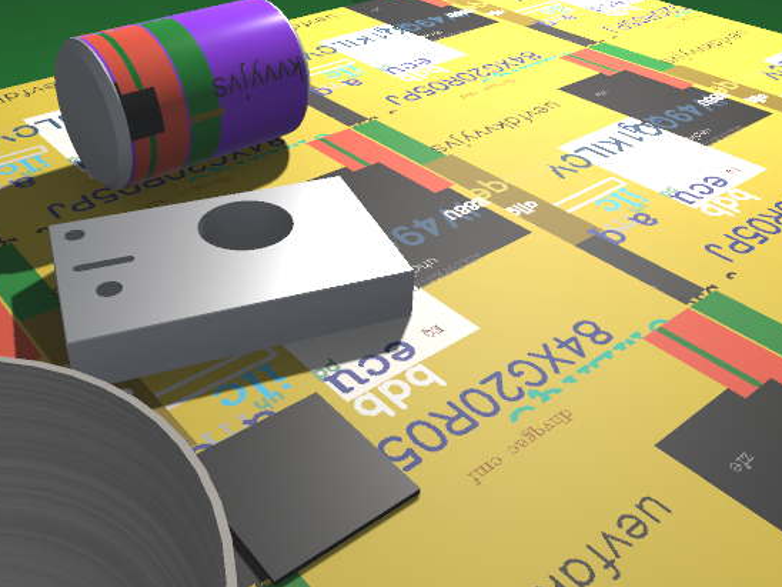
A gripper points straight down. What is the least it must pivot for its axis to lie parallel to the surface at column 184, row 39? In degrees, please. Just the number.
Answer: 63
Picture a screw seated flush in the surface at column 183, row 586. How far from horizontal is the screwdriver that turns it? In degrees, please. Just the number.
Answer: 25
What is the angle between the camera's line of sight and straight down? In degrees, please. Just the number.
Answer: 54
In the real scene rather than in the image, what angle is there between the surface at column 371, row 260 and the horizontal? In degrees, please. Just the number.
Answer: 0
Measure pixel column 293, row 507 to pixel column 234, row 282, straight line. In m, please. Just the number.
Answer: 0.095
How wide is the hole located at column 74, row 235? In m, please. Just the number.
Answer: 0.008
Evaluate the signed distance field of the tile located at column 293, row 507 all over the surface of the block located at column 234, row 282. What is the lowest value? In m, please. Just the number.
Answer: 0.031
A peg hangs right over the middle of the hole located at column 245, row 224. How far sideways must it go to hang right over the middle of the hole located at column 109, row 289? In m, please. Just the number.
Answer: 0.065
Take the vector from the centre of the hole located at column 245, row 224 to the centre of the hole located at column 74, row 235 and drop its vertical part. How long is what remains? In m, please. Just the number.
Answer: 0.069
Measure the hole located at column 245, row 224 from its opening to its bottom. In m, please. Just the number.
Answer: 0.017
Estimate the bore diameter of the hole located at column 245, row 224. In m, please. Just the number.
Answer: 0.040
